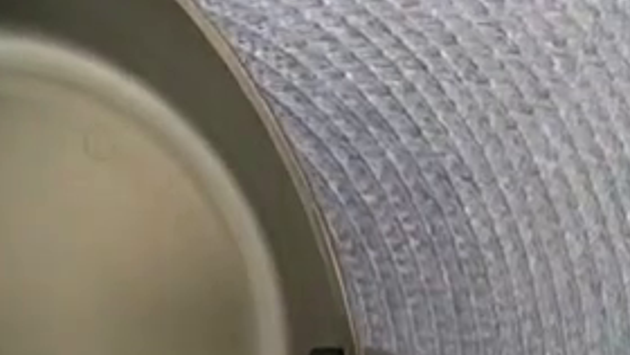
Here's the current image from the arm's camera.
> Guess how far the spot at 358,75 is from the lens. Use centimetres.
Maybe 19.4cm.
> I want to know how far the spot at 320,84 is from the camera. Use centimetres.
About 19.4cm from the camera.
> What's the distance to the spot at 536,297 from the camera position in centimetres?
It's 18.4cm away.
